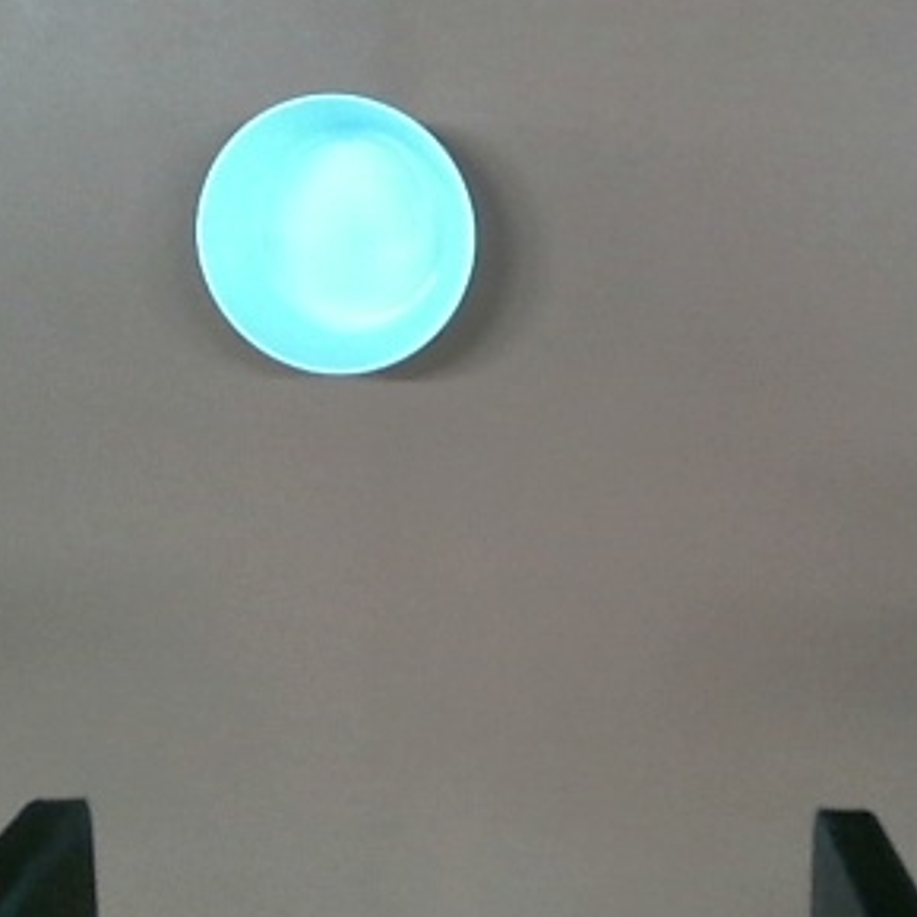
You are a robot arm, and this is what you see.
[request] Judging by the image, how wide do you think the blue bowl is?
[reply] 5 inches.
